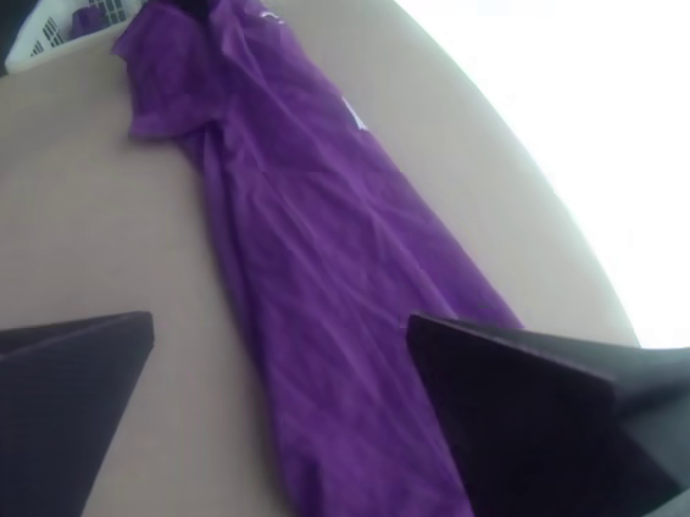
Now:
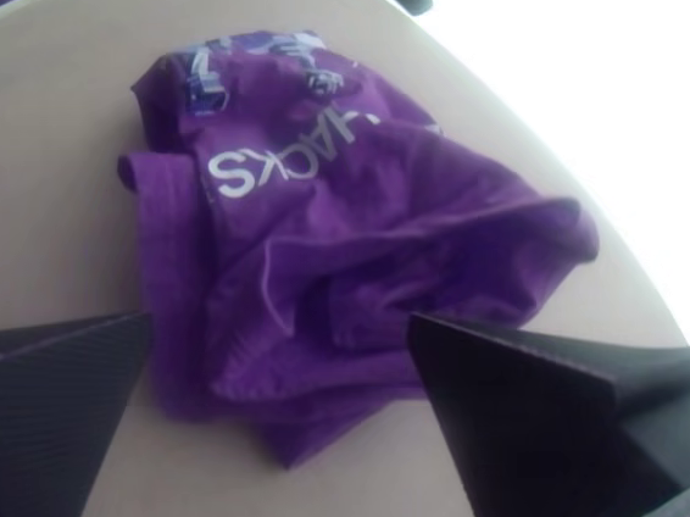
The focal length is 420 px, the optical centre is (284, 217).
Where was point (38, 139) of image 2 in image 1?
[113, 216]
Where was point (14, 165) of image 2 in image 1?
[87, 240]
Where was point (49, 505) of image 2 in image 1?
on the gripper
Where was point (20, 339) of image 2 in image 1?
on the gripper
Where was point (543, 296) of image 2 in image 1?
hidden
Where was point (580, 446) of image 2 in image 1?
on the gripper
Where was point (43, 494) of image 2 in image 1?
on the gripper
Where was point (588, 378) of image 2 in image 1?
on the gripper
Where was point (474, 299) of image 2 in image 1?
hidden
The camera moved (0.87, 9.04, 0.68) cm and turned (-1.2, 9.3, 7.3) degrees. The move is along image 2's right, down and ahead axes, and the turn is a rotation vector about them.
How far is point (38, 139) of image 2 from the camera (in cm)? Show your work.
Same point in image 1: (113, 216)
Lens distortion: too large to triangulate
Depth ≈ 34.3 cm
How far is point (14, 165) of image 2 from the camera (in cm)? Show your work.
Same point in image 1: (87, 240)
Lens distortion: too large to triangulate
Depth ≈ 32.6 cm
